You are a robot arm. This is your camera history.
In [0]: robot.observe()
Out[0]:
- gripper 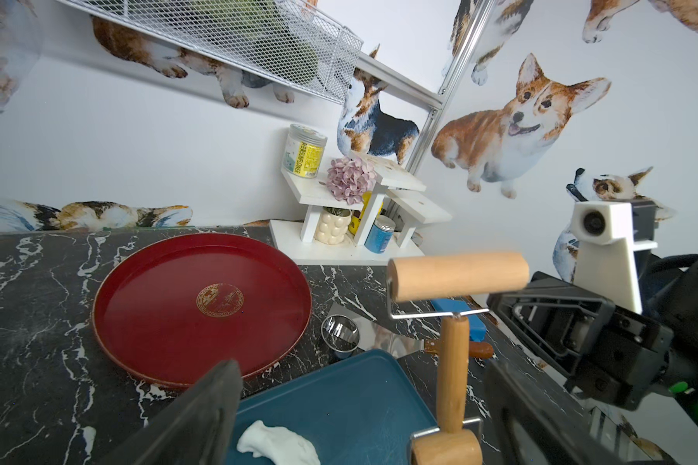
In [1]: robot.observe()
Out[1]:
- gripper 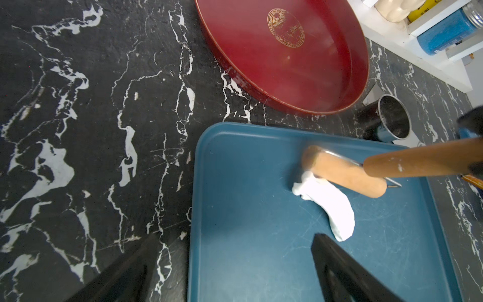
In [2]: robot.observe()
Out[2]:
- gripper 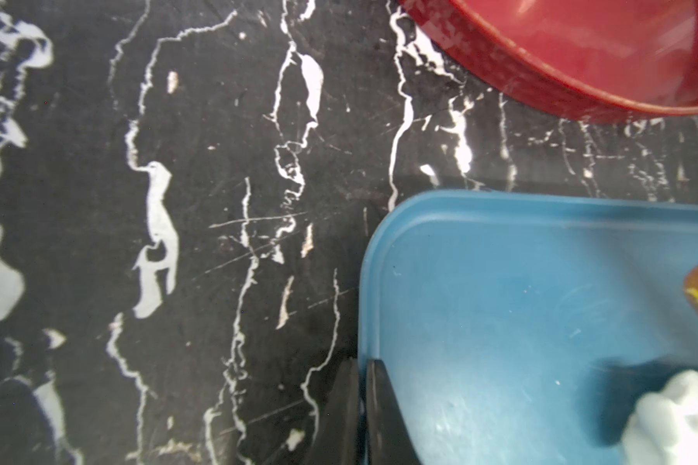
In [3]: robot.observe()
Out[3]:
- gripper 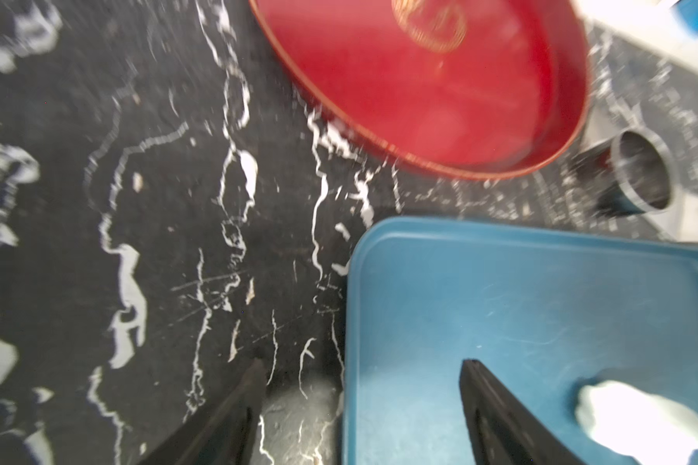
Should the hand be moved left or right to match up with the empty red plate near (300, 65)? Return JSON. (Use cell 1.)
{"result": "right"}
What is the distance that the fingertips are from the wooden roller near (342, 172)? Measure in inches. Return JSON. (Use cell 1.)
{"result_in": 6.0}
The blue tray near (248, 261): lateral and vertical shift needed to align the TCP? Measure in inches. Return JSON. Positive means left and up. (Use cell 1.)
{"left_in": -0.5, "up_in": -3.2}
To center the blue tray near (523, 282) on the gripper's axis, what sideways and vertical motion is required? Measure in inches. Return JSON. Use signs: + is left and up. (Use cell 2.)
{"left_in": -2.7, "up_in": 0.7}
